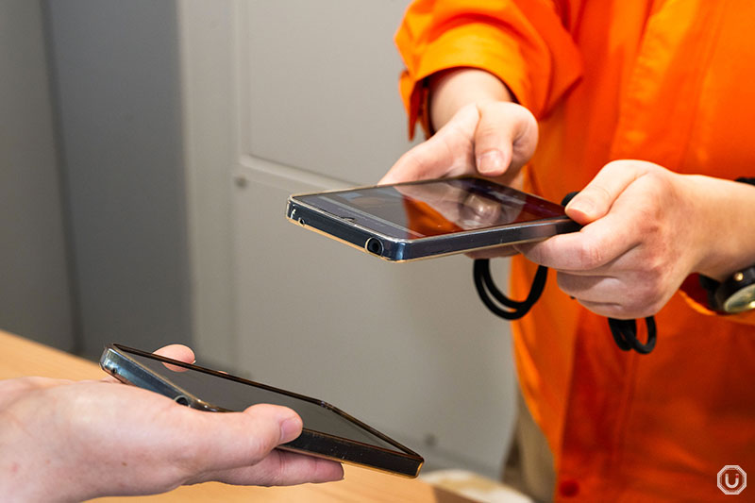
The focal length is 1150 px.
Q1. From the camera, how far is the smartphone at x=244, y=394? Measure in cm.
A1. 50.5 cm.

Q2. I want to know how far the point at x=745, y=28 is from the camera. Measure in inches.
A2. 23.6 in.

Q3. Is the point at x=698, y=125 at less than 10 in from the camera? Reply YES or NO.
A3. NO.

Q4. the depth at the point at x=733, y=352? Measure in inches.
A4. 25.4 in.

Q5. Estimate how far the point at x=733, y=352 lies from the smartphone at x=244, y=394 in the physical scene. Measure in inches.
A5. 11.6 in.

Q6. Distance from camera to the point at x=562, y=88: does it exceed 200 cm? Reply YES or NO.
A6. NO.

